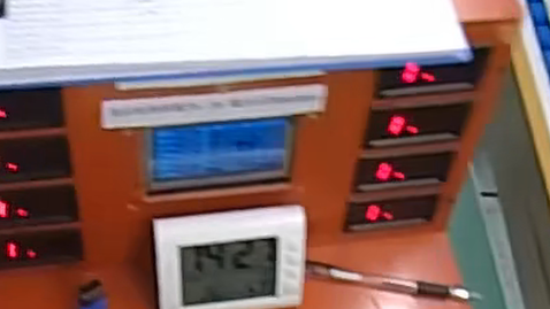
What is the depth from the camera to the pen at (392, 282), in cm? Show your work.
Edges: (305, 270), (478, 298)
Real size across the view ~ 14.3 cm
Size in the image = sqrt((478 - 305)**2 + (298 - 270)**2) = 175 px
Focal length ~ 830 px
Depth = focal length * real size / size in the image = 830 * 14.3 / 175 = 67.8 cm
